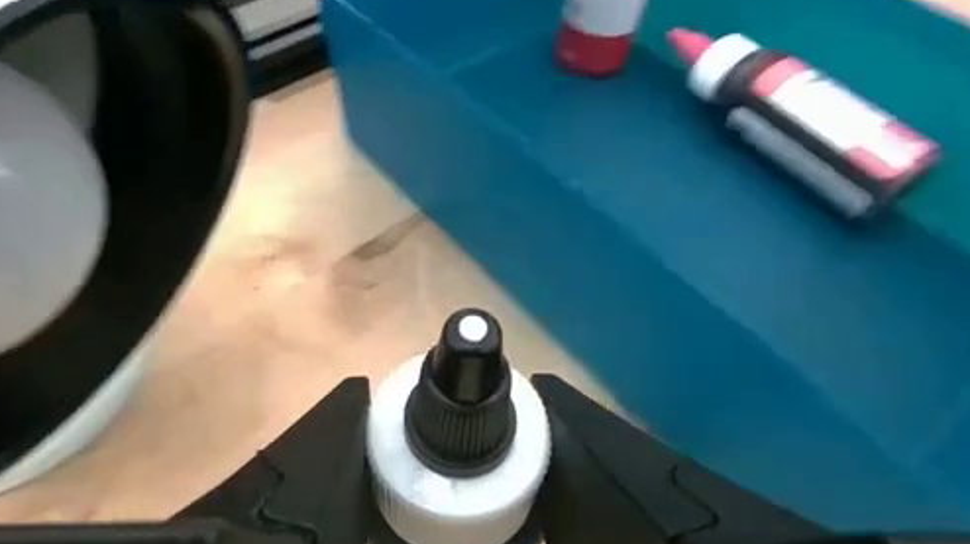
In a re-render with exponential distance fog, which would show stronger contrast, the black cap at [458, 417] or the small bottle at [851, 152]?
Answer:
The black cap
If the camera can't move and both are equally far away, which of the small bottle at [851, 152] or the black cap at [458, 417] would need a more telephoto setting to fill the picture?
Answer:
The black cap
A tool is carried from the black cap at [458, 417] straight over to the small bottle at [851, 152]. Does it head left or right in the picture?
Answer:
Right
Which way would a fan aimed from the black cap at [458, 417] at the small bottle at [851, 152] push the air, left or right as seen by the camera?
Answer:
Right
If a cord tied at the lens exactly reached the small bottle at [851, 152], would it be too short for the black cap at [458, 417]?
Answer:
No
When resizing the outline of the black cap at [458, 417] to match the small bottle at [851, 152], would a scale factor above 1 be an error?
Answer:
No
